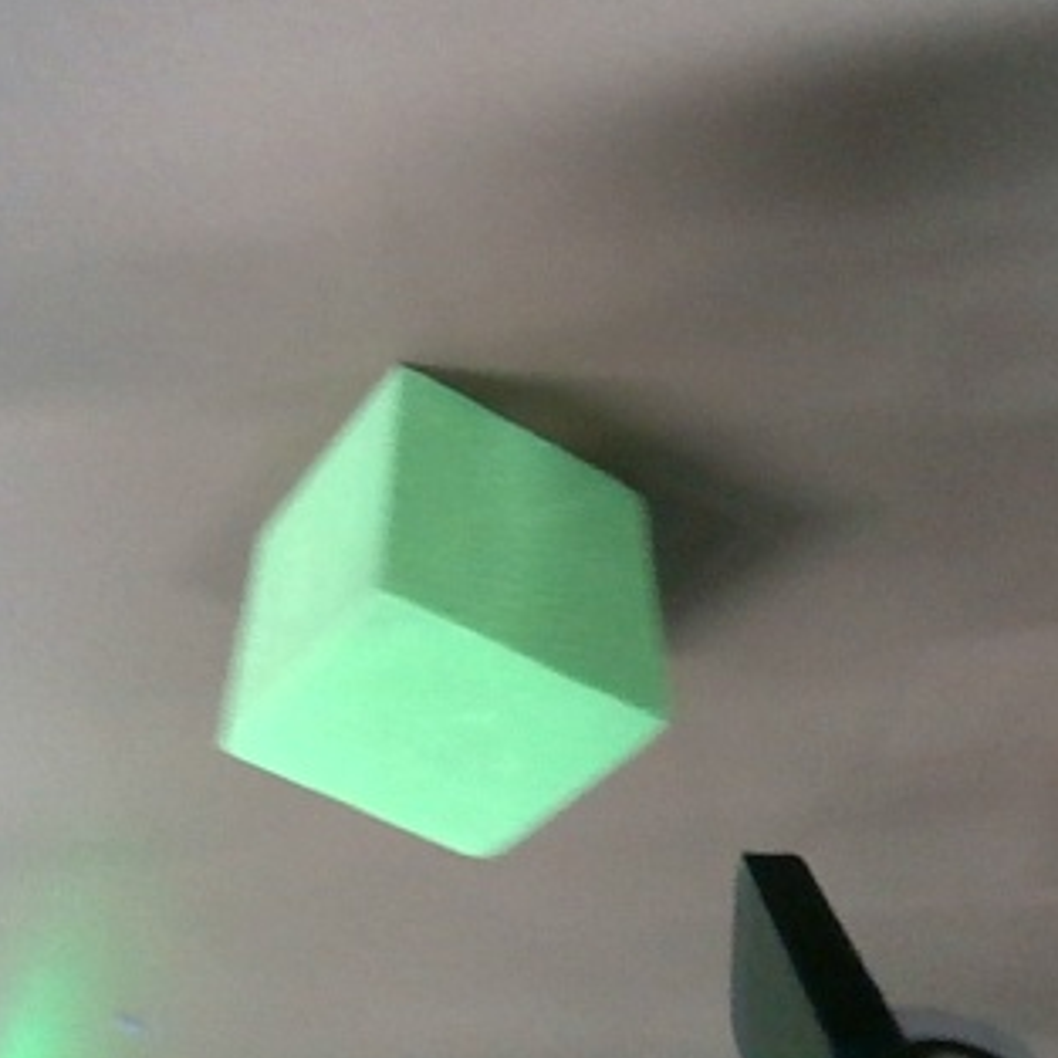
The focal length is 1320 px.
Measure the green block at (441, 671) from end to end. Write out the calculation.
Physical size ≈ 8.0 cm
Opposite edges: (371, 812), (554, 446)
Apparent size = √((554 - 371)² + (812 - 446)²) = 409 px
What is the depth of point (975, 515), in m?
0.273
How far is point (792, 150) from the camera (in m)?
0.222
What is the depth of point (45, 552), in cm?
29.7
